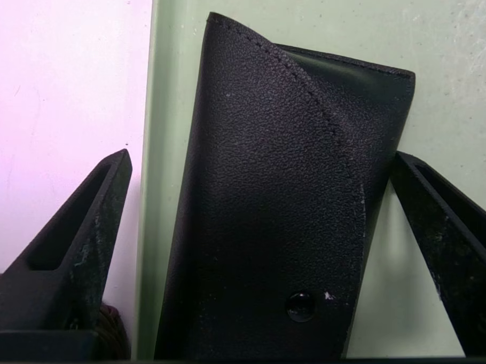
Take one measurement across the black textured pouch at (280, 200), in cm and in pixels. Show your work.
Real size ≈ 6.4 cm
Opposite edges: (182, 185), (376, 215)
Size in the image = √((376 - 182)² + (215 - 185)²) = 196 px
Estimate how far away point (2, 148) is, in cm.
19.7
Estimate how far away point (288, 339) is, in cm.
10.9
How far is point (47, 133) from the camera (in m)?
0.185
